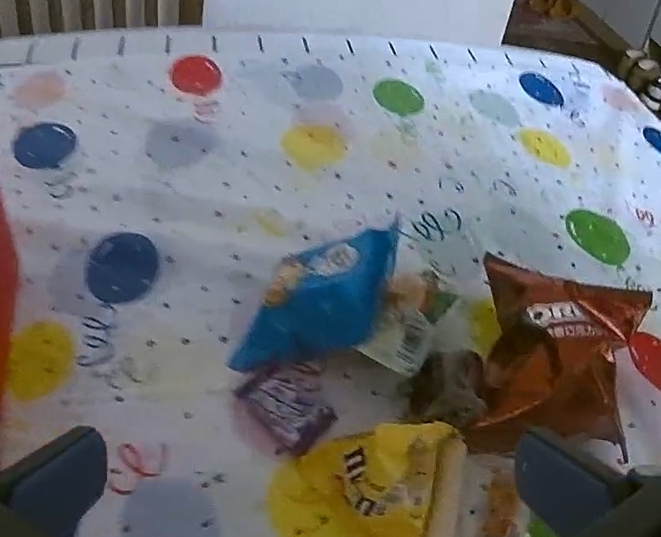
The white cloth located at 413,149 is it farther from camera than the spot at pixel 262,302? yes
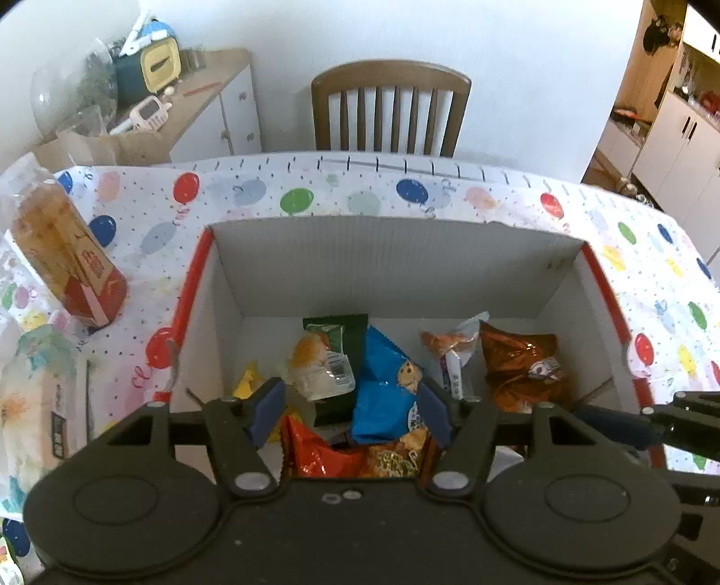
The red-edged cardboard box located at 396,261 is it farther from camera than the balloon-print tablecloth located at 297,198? no
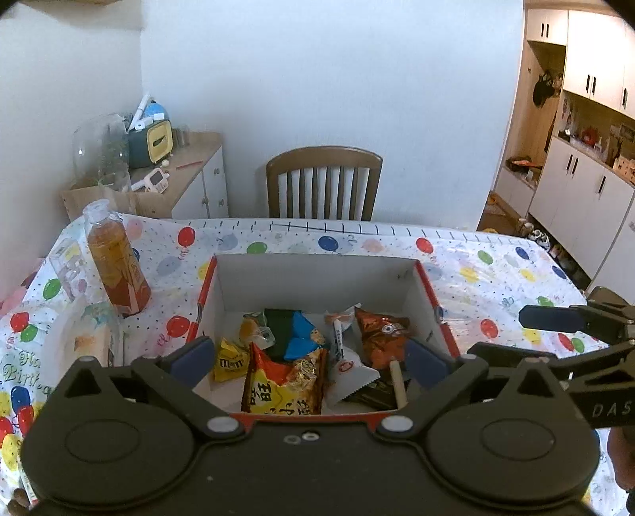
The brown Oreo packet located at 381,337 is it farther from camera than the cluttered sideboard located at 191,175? no
